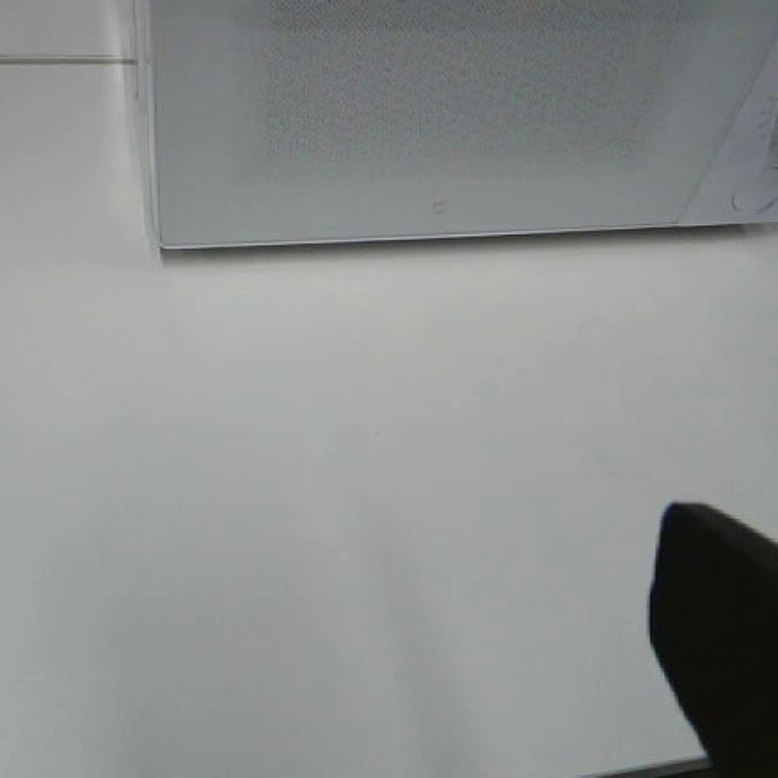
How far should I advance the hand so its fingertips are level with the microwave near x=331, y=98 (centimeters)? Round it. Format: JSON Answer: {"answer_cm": 36}
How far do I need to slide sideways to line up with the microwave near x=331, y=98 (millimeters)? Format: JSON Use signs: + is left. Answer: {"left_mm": -18}
